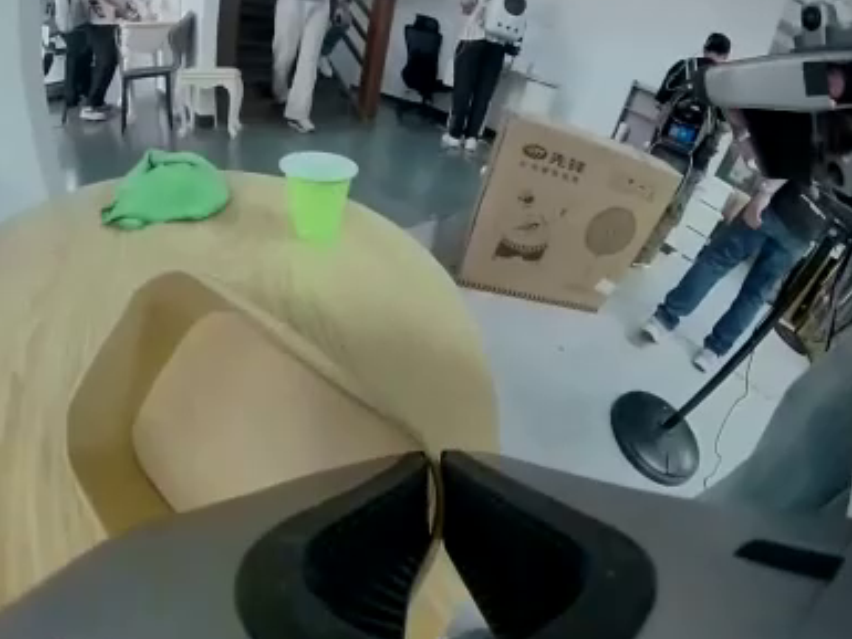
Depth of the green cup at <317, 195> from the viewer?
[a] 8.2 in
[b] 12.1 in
b
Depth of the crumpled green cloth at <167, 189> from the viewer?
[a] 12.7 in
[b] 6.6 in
a
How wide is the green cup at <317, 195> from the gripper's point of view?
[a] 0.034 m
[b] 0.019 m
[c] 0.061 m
c
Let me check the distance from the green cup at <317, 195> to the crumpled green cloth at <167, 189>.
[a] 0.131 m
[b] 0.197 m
b
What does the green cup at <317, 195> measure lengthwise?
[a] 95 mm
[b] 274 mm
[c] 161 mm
a
